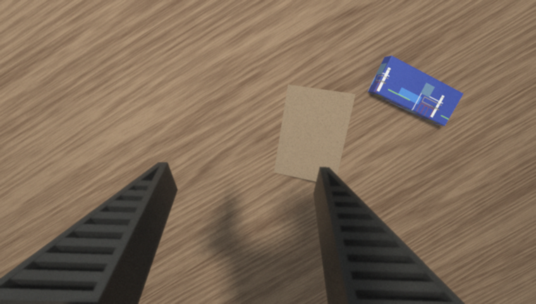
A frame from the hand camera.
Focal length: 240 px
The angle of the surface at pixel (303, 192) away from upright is 90°.
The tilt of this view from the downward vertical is 16°.
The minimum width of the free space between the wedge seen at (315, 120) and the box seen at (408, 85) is 0.02 metres.
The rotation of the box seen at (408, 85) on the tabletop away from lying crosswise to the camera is 23°.
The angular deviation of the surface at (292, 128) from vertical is 70°.
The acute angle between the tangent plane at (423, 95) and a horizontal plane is 0°.
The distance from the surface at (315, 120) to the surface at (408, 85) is 0.09 metres.
